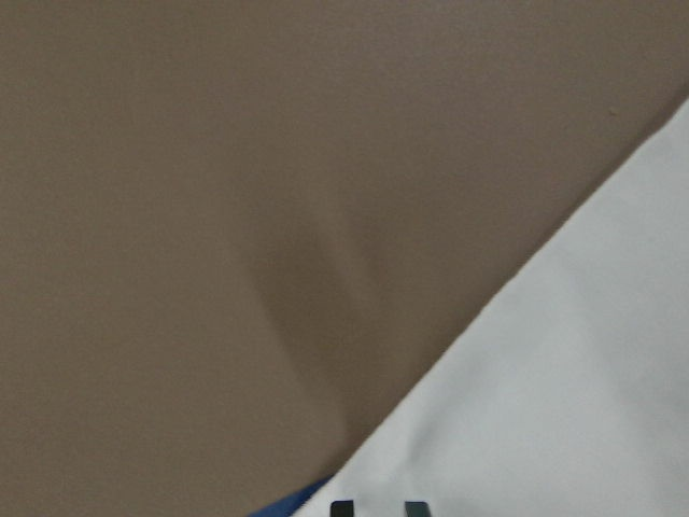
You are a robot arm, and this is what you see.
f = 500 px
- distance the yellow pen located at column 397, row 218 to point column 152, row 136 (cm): Not in this picture.
- viewer distance to point column 103, row 485 (cm): 15.9
- white cloth position in the image: column 559, row 388
